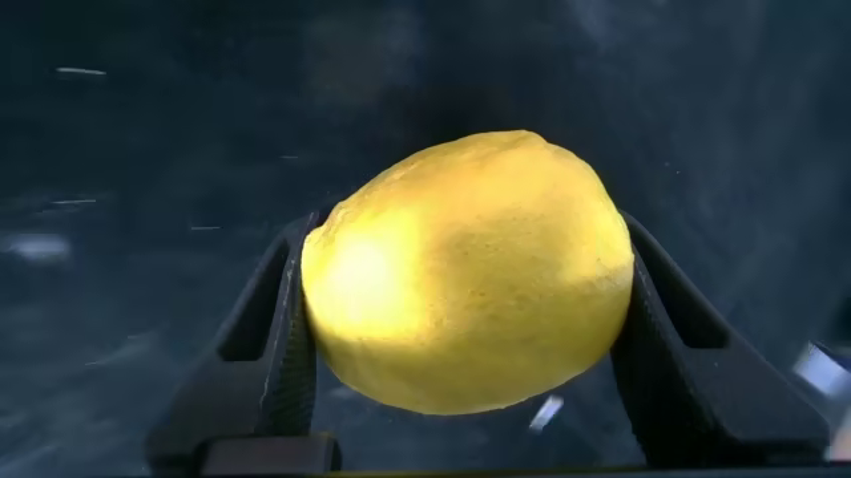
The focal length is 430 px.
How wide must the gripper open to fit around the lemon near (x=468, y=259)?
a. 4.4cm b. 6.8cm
b.
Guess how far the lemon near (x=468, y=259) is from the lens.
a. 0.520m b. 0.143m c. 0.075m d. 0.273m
c.
